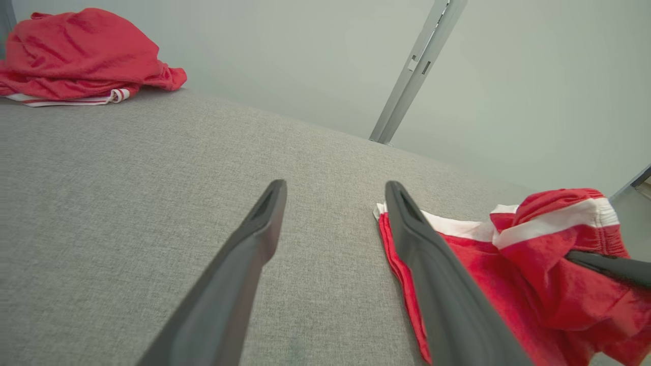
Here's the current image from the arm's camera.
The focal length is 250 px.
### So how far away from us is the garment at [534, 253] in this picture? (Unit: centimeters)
Seen from the camera, the garment at [534, 253] lies at a depth of 19.1 centimeters.

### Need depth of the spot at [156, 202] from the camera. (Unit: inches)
The distance from the camera to the spot at [156, 202] is 8.1 inches.

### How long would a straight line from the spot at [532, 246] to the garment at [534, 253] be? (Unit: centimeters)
In the real scene, the spot at [532, 246] and the garment at [534, 253] are separated by 0.6 centimeters, point to point.

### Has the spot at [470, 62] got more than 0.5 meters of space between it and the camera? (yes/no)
yes

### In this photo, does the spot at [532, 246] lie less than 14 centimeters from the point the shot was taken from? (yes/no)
no

